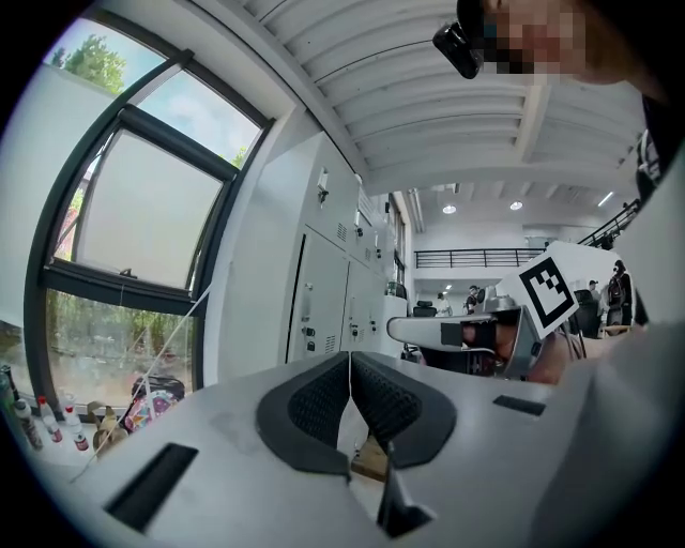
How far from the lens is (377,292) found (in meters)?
1.032

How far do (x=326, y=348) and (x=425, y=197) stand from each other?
630.9cm

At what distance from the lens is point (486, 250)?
506.1cm

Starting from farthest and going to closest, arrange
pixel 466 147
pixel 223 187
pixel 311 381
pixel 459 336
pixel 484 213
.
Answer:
pixel 484 213, pixel 466 147, pixel 223 187, pixel 459 336, pixel 311 381

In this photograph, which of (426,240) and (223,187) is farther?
(426,240)

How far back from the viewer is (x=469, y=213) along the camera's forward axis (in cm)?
511.3

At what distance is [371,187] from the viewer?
1918 millimetres

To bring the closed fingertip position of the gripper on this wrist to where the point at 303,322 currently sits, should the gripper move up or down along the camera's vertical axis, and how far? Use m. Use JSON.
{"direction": "down", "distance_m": 0.086}

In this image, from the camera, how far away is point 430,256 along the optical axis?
6170 millimetres

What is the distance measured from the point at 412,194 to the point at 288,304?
19.522 ft

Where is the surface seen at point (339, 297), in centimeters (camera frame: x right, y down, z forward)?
(-1.9, 9.3, 62.8)

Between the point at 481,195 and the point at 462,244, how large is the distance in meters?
1.961

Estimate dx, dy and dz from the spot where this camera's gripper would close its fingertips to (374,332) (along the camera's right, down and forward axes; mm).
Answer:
(176, 316, 859)

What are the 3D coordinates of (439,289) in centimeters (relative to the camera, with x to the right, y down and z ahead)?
(376.9, 63.9, 588.2)

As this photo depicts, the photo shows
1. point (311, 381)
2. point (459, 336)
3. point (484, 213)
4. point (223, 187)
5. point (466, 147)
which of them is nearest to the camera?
point (311, 381)

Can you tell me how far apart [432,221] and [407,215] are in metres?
1.245

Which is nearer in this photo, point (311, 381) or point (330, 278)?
point (311, 381)

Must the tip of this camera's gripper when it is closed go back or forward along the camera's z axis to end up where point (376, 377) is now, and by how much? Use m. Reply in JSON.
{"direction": "back", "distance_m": 0.033}

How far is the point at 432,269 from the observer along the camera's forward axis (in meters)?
6.058

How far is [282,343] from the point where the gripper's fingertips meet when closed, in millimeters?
352

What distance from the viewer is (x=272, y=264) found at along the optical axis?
0.460 meters

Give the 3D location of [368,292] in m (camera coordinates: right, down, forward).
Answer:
(0.136, 0.108, 0.897)

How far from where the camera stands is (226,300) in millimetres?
584

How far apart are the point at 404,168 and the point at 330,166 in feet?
5.208

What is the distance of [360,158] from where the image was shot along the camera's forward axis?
1.671m

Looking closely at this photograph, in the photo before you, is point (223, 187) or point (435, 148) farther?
point (435, 148)

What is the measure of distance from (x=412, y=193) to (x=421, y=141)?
13.473 feet
